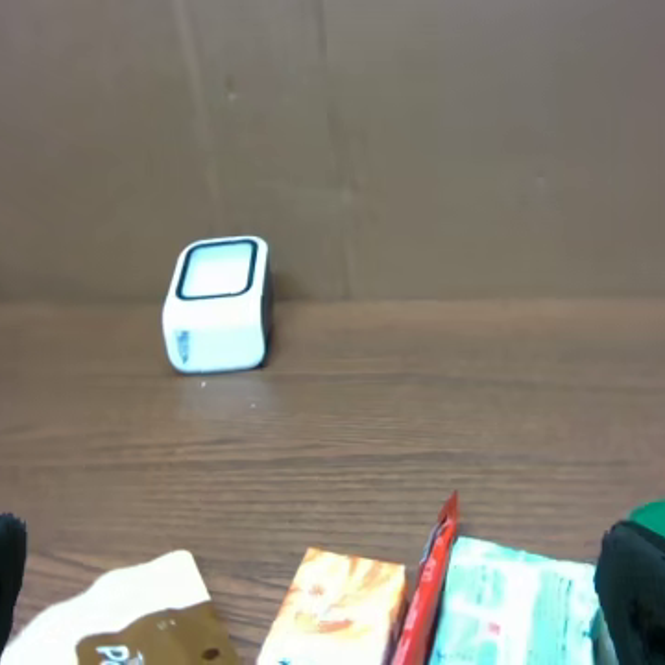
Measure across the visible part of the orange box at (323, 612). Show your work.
Real size ~ 5.2 cm
Endpoints: (281, 605), (394, 625)
Size in the image = sqrt((394 - 281)**2 + (625 - 605)**2) = 115 px
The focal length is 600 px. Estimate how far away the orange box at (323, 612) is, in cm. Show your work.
Distance = focal length * real size / size in the image = 600 * 5.2 / 115 = 27.1 cm
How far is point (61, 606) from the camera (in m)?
0.303
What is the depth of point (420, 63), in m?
0.529
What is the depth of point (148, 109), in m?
0.620
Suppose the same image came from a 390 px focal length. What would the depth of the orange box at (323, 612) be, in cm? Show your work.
Distance = focal length * real size / size in the image = 390 * 5.2 / 115 = 17.6 cm
